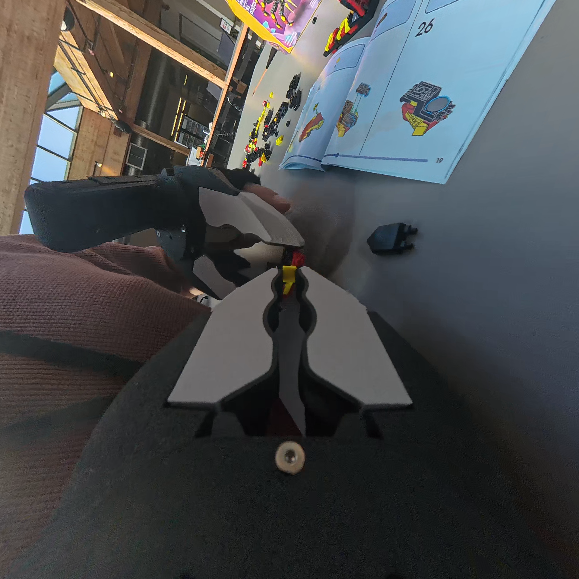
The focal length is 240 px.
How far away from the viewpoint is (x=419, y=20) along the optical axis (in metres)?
0.137

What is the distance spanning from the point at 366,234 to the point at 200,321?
116 millimetres

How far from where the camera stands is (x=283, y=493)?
0.146 feet

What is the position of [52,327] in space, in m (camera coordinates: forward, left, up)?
(0.227, 0.222, -0.035)

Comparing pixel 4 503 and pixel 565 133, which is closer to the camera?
pixel 565 133

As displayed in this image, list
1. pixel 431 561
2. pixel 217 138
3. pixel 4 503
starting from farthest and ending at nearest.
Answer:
pixel 217 138 > pixel 4 503 > pixel 431 561

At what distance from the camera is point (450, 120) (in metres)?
0.118

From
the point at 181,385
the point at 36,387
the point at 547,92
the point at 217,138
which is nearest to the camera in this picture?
the point at 181,385

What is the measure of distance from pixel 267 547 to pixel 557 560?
8.2cm

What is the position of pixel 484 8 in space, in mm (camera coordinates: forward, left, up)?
(111, -89, 129)

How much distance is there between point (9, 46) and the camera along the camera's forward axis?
3.046 meters

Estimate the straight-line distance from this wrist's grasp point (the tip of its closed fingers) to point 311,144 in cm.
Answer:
15.1

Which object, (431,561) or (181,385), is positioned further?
(181,385)

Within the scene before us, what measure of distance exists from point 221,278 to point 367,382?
0.158 meters

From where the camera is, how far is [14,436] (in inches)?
6.75

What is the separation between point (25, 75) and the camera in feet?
10.361

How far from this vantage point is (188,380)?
0.068m

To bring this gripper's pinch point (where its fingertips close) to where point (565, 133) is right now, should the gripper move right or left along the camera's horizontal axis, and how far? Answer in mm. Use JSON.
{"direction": "right", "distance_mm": 93}

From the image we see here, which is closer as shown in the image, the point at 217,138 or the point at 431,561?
the point at 431,561

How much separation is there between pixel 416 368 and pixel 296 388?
0.128 meters

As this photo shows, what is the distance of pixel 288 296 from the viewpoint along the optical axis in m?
0.231

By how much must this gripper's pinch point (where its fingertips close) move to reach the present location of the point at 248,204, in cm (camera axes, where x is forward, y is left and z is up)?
(2.0, 2.7, 4.7)

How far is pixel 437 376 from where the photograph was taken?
0.071 meters

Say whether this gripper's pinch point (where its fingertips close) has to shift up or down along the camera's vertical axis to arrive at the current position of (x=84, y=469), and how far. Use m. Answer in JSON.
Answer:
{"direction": "down", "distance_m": 0.048}

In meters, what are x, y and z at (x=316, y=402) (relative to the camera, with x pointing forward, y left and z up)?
(0.072, -0.008, -0.034)

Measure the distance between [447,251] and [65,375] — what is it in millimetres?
301

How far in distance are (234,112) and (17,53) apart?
106.64 inches
